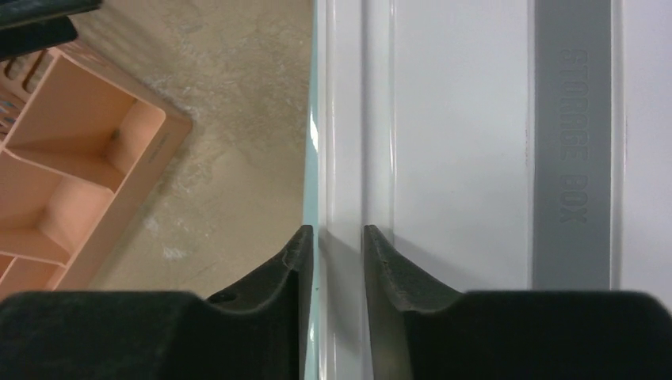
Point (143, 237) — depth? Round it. About 33 cm.
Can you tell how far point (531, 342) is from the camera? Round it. About 3 cm.
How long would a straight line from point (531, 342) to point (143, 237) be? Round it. About 37 cm.
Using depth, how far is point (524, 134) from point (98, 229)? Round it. About 33 cm.
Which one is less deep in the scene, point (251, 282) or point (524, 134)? Point (251, 282).
